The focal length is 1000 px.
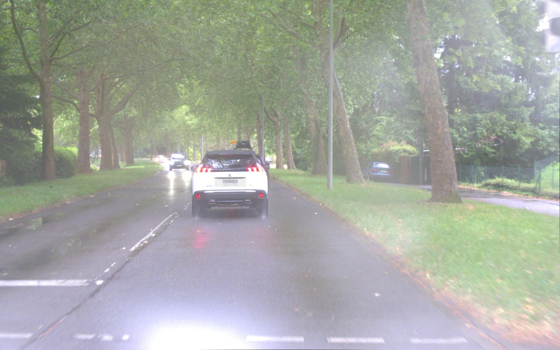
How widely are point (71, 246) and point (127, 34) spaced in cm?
3356

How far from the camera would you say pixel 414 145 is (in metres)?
66.0

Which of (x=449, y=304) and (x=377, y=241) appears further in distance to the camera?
(x=377, y=241)

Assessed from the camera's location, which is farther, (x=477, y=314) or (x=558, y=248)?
(x=558, y=248)

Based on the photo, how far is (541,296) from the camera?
30.4 ft

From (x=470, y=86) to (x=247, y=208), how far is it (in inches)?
1226

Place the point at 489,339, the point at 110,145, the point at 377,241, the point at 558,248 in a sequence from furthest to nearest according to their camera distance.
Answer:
the point at 110,145 > the point at 377,241 > the point at 558,248 > the point at 489,339

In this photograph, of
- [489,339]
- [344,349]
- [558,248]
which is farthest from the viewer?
[558,248]

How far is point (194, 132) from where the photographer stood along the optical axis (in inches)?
873

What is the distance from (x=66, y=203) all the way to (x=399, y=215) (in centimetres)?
1118

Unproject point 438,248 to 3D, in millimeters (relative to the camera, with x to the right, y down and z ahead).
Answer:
(2155, 1021, 13423)

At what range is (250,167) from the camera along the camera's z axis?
22.1 meters

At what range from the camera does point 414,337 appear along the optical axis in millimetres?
8362

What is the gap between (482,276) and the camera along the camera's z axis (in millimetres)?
10822

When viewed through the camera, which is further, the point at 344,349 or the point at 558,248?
the point at 558,248

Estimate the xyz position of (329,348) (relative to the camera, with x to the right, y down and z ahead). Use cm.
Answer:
(40, 137, 779)

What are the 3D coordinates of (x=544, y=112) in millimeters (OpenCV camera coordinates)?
(14659, -3240, 54985)

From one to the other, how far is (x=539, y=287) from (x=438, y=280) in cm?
199

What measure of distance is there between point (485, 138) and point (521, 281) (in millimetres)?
40172

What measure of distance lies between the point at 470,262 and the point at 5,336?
611 cm

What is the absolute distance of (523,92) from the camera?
48.8m

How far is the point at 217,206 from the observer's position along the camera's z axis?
22151 millimetres

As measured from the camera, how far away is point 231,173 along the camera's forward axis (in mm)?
22019
